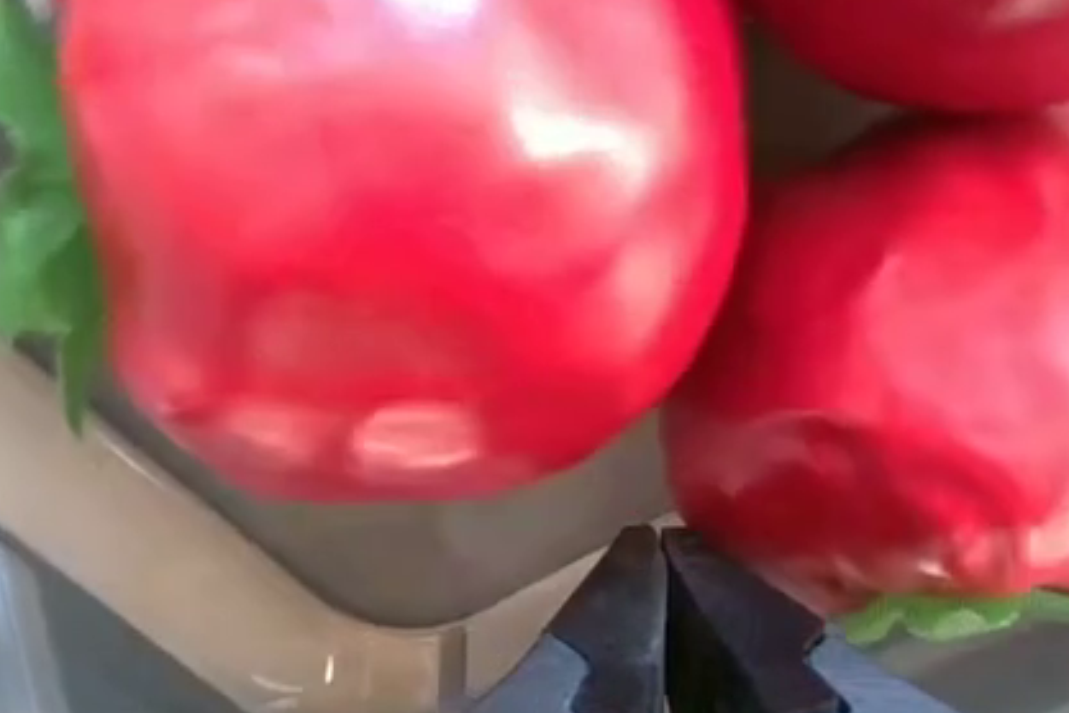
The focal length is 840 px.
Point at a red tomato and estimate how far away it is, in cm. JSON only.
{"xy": [985, 409], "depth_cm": 8.1}
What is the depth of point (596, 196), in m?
0.070
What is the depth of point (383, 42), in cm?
6.5
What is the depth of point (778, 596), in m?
0.083
